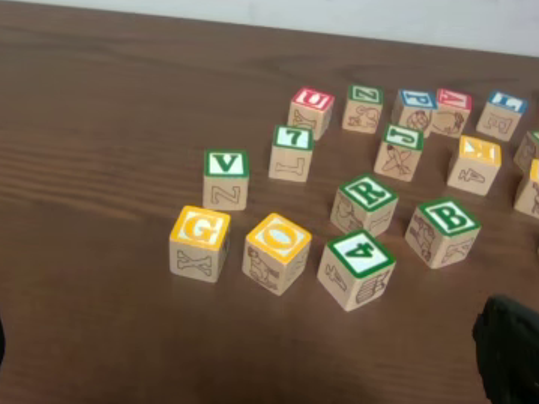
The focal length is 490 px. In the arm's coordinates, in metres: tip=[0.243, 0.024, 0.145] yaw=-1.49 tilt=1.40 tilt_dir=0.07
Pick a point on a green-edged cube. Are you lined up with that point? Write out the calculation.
Green-edged cube: pixel (356, 266)
Spot straight below the gripper: below the picture
Gap right in the picture ≈ 0.077 m
Gap up in the picture ≈ 0.126 m
Picture right, in the arm's axes = (cos(yaw), sin(yaw)) = (cos(-1.49), sin(-1.49)) = (0.081, -0.997)
Picture up, in the arm's axes = (-sin(yaw), cos(yaw)) = (0.997, 0.081)
Move = gap right × picture right + gap up × picture up = 0.077 × (0.081, -0.997) + 0.126 × (0.997, 0.081) = (0.132, -0.067) m
Target = tip + move = (0.243, 0.024) + (0.132, -0.067) = (0.375, -0.043) m
Length of the move = √(0.132² + (-0.067)²) = 0.148 m
Lined up (within 0.02 m)? 0.148 ≥ 0.02, so no
